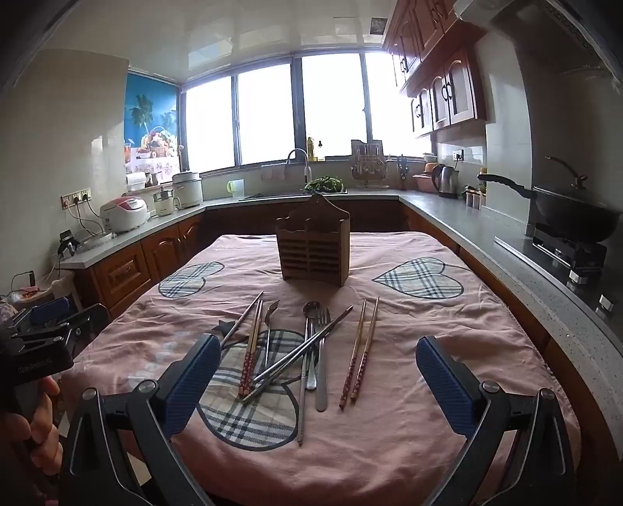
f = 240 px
How far does the camera sit from the point at (321, 113)? [feet] Answer in a sentence.
Answer:
From the viewpoint of this photo, the point at (321, 113) is 6.5 feet away.
Distance of the point at (460, 140) from camera < 2 feet? Return a boolean.
Answer:
false
Relative to the point at (308, 246), how far back does the point at (311, 113) sit? [feet] Answer in a sentence.
Answer:
Along the optical axis, the point at (311, 113) is offset behind the point at (308, 246) by 4.9 feet.
distance camera the point at (377, 444)
[feet] Answer in a sentence.
Answer:
The distance from the camera to the point at (377, 444) comes out to 0.6 feet.
What is the depth value of the point at (231, 152)? [feet] Answer in a sentence.
Answer:
The camera depth at the point at (231, 152) is 7.2 feet.
is the point at (209, 147) further away than 10 feet from cam
Return a boolean.
Answer:
false
Please give distance of the point at (321, 113) from the point at (231, 152). [feet] Answer in a sentence.
Answer:
From the point at (321, 113) to the point at (231, 152) it is 3.3 feet.
